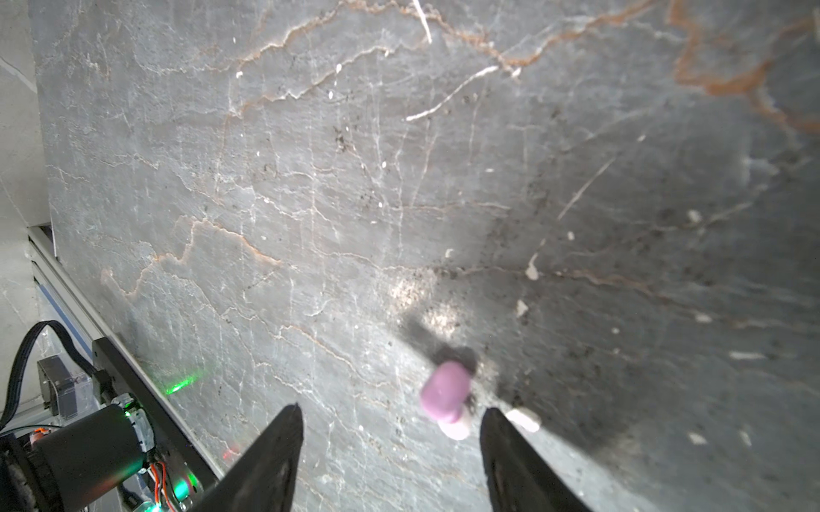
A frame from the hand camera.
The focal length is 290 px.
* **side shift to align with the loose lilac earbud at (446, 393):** right by 0.02 m
